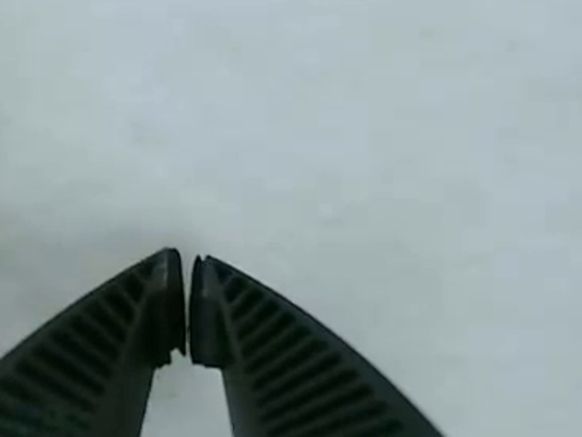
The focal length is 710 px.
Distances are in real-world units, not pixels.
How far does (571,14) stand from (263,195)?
0.058m

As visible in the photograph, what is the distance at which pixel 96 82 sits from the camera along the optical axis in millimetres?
116

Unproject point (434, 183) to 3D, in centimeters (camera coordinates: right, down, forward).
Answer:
(2.5, -0.6, 12.8)

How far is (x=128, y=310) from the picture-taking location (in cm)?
11.0

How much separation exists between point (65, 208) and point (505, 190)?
0.079 meters

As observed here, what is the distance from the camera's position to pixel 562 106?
0.400 feet

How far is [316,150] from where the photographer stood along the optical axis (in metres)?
0.124

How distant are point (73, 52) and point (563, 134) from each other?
0.084 meters

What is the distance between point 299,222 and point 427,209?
0.023 meters

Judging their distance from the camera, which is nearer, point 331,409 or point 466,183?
point 331,409

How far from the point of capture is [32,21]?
110 millimetres

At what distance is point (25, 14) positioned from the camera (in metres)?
0.110

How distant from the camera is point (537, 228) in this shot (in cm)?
13.3

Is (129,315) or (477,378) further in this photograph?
(477,378)

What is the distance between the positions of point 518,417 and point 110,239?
0.092 m

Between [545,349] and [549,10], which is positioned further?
[545,349]

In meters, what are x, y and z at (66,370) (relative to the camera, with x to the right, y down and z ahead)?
(-0.031, 0.021, 0.096)

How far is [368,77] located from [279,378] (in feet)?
0.169

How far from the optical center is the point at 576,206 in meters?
0.131

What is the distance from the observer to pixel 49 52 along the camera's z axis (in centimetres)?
11.3

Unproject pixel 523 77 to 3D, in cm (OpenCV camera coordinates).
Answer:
(3.8, -2.3, 11.9)
